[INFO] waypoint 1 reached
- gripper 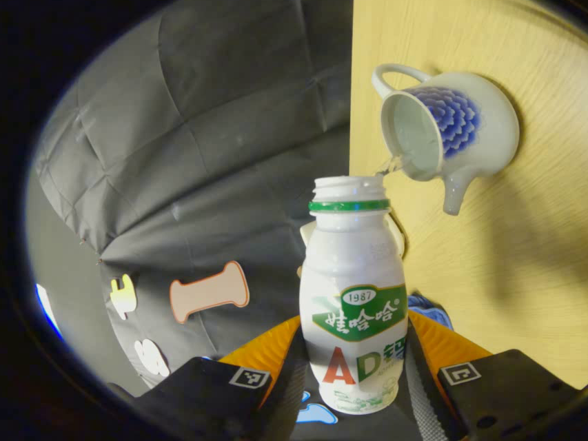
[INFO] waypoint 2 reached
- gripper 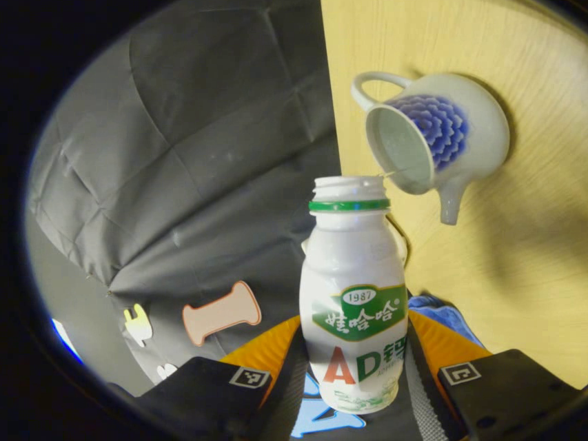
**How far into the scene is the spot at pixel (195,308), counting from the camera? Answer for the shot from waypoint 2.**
65.8 centimeters

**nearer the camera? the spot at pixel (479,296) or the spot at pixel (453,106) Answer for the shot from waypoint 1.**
The spot at pixel (453,106)

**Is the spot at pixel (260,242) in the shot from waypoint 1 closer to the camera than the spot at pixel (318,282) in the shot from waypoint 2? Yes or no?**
No

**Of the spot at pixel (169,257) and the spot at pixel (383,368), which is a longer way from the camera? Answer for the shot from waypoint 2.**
The spot at pixel (169,257)

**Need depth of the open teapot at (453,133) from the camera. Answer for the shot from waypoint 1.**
9.3 centimeters

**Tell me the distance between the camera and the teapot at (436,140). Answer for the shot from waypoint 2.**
9.7 centimeters

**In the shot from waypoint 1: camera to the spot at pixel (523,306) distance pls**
12.7 centimeters

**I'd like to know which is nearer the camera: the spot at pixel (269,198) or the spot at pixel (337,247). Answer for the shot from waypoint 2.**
The spot at pixel (337,247)

